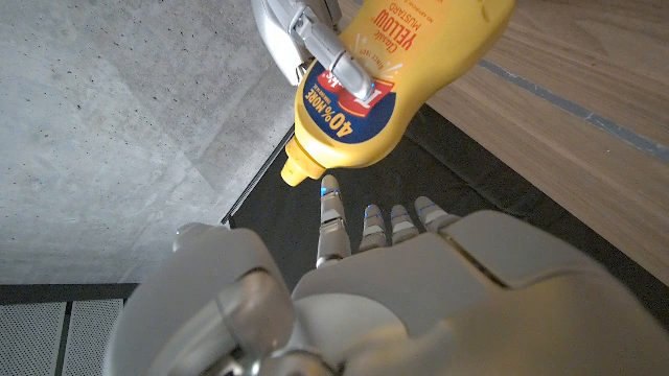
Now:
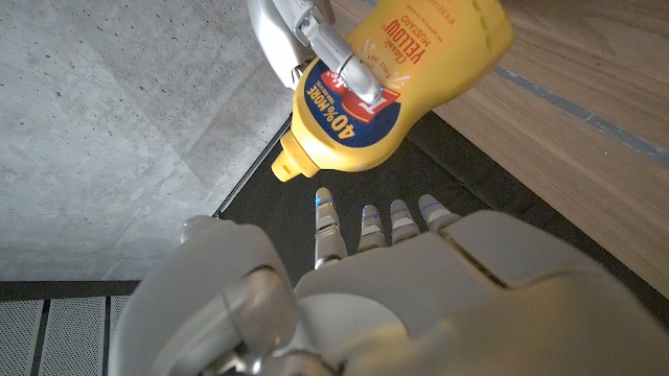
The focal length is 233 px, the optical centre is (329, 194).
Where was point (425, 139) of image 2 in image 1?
[431, 140]
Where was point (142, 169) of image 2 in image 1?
[156, 176]
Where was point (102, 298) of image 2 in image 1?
[120, 300]
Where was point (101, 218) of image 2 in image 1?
[118, 223]
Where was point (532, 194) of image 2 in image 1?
[539, 192]
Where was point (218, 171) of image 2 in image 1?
[228, 176]
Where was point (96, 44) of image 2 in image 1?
[113, 58]
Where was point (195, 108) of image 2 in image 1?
[205, 115]
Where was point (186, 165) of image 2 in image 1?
[197, 171]
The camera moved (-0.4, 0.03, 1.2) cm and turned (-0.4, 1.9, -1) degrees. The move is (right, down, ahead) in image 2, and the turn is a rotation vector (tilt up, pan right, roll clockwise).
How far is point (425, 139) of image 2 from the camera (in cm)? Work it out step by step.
In image 1: (431, 140)
Lens distortion: small
Without the rotation = (431, 140) rotated by (0.4, -1.9, 1) degrees = (423, 141)
Parallax in x = 423 - 425 = -2 px, too small to triangulate
Depth by eye ≈ 61.9 cm
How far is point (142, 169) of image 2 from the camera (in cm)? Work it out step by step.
In image 1: (156, 176)
Lens distortion: small
Without the rotation = (156, 176) rotated by (0.4, -1.9, 1) degrees = (144, 171)
Parallax in x = 144 - 142 = 2 px, too small to triangulate
Depth by eye ≈ 89.2 cm
